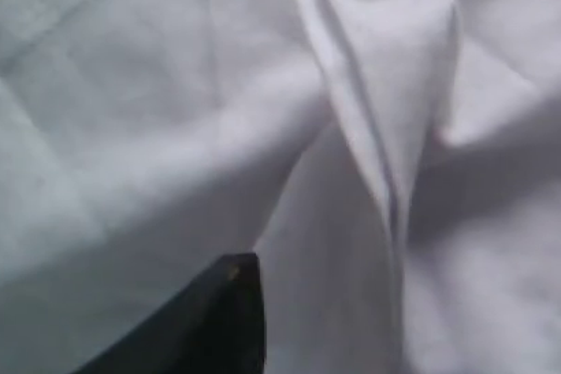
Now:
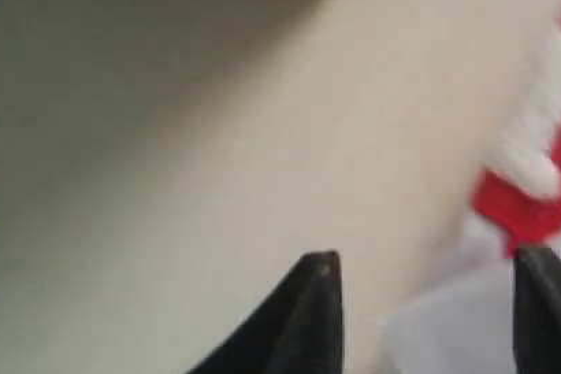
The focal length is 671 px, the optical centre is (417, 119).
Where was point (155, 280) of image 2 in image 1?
out of view
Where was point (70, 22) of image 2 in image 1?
out of view
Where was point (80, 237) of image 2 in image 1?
out of view
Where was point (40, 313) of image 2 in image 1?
out of view
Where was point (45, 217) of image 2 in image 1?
out of view
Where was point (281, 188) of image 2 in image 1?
out of view
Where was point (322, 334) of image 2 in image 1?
on the gripper
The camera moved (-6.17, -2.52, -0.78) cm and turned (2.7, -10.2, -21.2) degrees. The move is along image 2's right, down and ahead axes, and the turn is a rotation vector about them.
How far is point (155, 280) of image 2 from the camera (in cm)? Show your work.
In image 1: out of view, so can't triangulate
Estimated depth ≈ 24.0 cm
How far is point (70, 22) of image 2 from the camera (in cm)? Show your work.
In image 1: out of view, so can't triangulate
Estimated depth ≈ 28.1 cm
